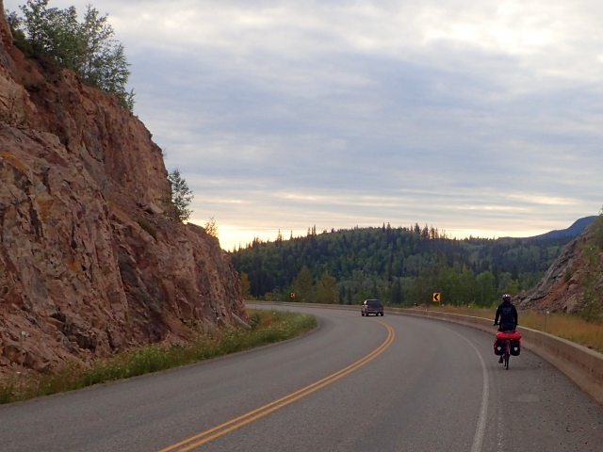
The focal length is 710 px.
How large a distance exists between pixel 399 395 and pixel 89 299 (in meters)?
11.2

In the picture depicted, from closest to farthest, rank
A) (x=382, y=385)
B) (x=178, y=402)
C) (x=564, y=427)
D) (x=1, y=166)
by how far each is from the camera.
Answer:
(x=564, y=427), (x=178, y=402), (x=382, y=385), (x=1, y=166)

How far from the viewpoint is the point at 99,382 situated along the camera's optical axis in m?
15.7

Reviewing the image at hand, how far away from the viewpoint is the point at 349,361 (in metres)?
20.7

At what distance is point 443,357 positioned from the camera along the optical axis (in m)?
22.2

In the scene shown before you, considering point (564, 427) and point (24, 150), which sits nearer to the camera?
point (564, 427)

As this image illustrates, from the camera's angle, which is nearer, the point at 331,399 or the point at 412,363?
the point at 331,399

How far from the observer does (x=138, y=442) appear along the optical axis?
28.8 ft

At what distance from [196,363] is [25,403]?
27.1ft

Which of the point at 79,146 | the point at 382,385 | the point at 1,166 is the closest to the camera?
the point at 382,385

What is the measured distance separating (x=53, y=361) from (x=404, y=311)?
5650cm

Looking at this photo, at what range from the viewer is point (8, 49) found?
1101 inches

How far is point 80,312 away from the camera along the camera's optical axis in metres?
20.2

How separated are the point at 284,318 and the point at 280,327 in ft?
49.5

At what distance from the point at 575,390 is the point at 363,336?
1901 cm

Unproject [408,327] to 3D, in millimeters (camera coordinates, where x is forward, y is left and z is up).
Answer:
(42965, -6537, -6190)

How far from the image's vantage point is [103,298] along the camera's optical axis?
22.1 m

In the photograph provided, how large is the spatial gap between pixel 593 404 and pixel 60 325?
13207mm

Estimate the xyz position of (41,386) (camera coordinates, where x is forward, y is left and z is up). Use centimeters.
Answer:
(1408, 512, -317)

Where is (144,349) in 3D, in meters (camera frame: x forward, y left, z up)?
(19.09, 4.21, -3.33)

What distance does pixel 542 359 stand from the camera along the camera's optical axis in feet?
74.3

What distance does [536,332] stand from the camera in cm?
2576

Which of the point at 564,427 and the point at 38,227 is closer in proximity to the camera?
the point at 564,427
